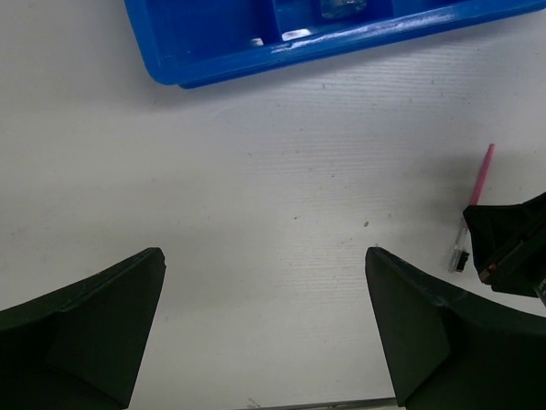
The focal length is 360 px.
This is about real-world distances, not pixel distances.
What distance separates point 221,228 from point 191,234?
29 millimetres

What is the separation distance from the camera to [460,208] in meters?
0.36

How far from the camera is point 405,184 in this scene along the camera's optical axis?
346 millimetres

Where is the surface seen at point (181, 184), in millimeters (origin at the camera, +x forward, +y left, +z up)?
(331, 84, 19)

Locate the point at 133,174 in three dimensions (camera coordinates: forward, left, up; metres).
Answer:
(0.326, 0.127, 0.028)

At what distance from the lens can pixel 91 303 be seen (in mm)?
91

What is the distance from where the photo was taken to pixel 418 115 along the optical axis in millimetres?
333

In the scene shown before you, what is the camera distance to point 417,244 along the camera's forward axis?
361 mm

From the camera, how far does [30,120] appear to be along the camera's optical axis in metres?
0.31

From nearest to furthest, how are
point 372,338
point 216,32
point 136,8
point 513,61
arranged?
point 136,8 → point 216,32 → point 513,61 → point 372,338

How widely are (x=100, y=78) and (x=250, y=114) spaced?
0.13 meters

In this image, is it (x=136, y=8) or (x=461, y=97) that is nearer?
(x=136, y=8)

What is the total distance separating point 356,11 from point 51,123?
273 millimetres

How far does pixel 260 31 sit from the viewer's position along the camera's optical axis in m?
0.30

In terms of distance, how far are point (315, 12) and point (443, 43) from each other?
0.12 m

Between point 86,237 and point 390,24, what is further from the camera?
point 86,237

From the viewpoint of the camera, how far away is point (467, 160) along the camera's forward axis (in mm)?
345
